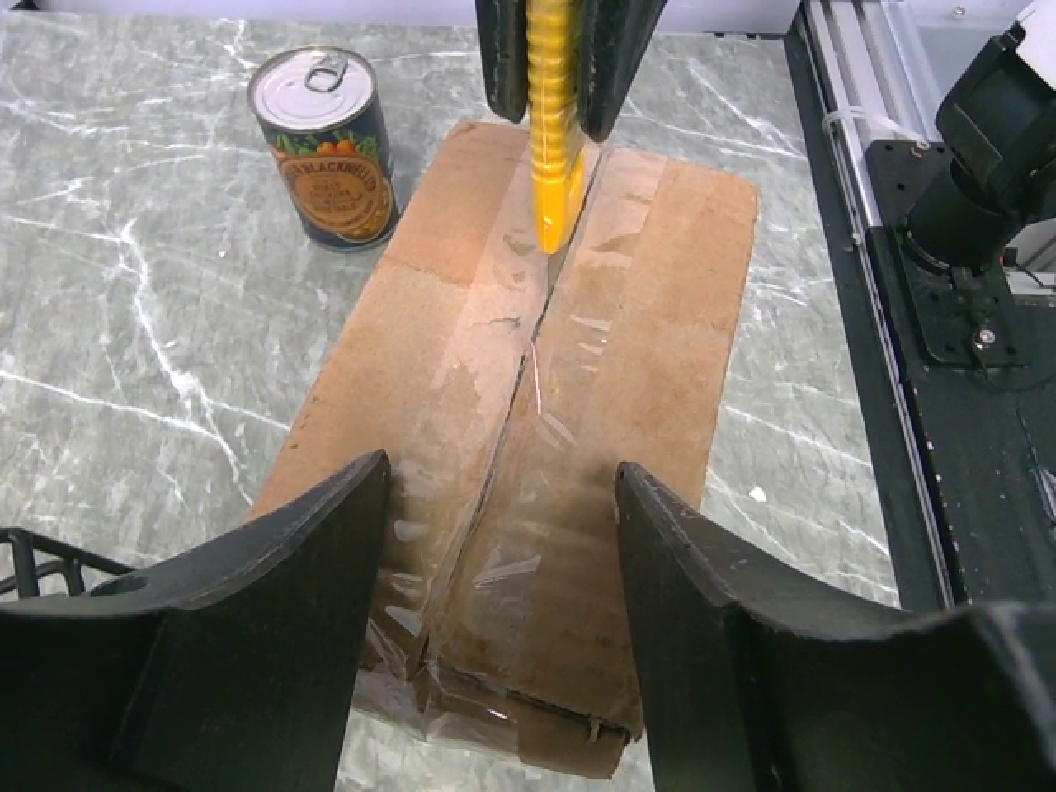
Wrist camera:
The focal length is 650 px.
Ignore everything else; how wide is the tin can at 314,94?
7 centimeters
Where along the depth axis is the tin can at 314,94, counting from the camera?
38 centimeters
